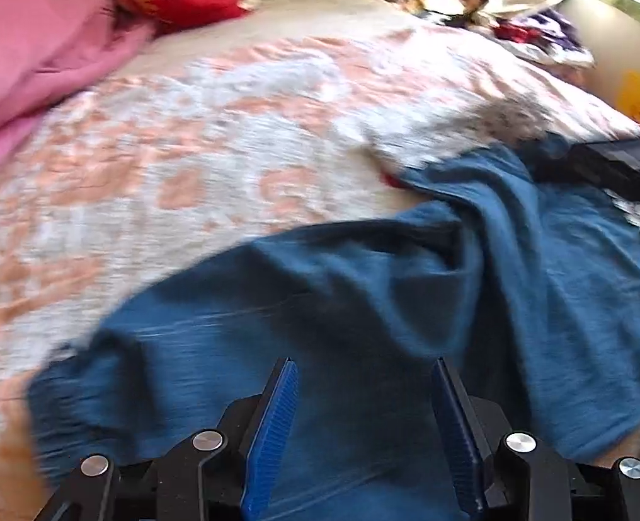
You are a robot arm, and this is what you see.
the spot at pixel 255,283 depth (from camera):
20.0 centimetres
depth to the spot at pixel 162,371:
15.9 centimetres
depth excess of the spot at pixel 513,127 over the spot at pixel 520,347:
14.8 centimetres
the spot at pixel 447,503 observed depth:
14.4 centimetres
